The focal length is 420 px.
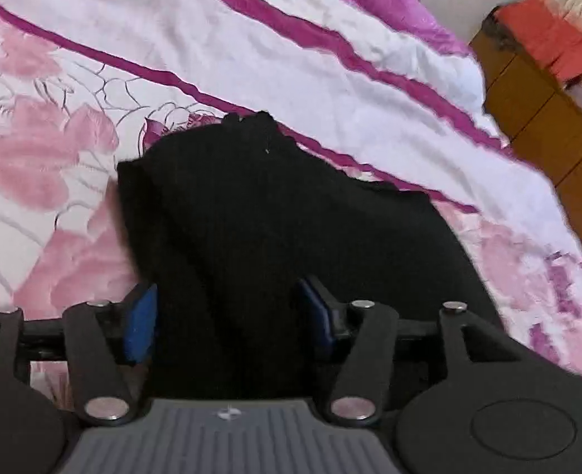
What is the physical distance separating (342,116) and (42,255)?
0.33 meters

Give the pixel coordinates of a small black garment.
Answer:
[277, 227]

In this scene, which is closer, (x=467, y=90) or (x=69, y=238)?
(x=69, y=238)

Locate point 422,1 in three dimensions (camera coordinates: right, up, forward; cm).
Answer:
(79.8, 129.4, 202.1)

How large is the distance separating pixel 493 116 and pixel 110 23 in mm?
2148

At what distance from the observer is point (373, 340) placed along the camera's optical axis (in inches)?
3.50

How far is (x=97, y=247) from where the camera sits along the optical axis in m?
0.18

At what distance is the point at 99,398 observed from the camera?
0.202 ft

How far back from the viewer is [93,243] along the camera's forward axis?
17.6 cm

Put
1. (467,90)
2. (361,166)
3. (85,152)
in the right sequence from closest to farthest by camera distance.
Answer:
(85,152)
(361,166)
(467,90)

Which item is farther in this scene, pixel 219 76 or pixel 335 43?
pixel 335 43

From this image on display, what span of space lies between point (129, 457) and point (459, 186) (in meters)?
0.49

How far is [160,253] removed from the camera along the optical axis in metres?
0.17

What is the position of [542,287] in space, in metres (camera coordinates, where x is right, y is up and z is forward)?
(0.351, -0.078, 0.501)

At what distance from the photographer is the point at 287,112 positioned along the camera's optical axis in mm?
352

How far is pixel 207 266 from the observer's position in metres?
0.17

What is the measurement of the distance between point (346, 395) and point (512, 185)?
673 mm

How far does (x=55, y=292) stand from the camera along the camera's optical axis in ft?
0.50

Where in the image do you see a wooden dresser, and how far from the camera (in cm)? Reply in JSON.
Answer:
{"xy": [577, 148], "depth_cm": 151.4}
